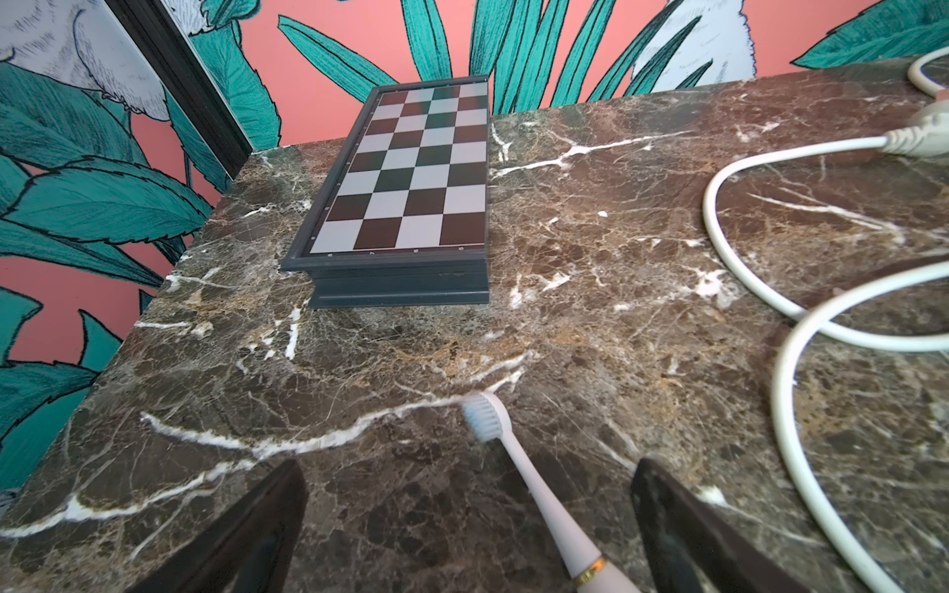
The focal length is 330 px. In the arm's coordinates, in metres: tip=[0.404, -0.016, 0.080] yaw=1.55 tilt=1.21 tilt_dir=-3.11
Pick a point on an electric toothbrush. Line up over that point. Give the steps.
Electric toothbrush: pixel (535, 493)
Spot straight below the gripper: (487, 521)
Error right in the image ≈ 0.021 m
Error up in the image ≈ 0.006 m
Image right, in the arm's axes = (cos(yaw), sin(yaw)) = (cos(1.55), sin(1.55)) = (0.021, 1.000)
Image up, in the arm's axes = (-sin(yaw), cos(yaw)) = (-1.000, 0.021)
Move = error right · image right + error up · image up = 0.021 · (0.021, 1.000) + 0.006 · (-1.000, 0.021) = (-0.006, 0.021) m
Goal = tip + move = (0.404, -0.016) + (-0.006, 0.021) = (0.398, 0.005) m
Distance to move = √((-0.006)² + 0.021²) = 0.022 m
Lined up already (within 0.02 m)? 0.022 ≥ 0.02, so no
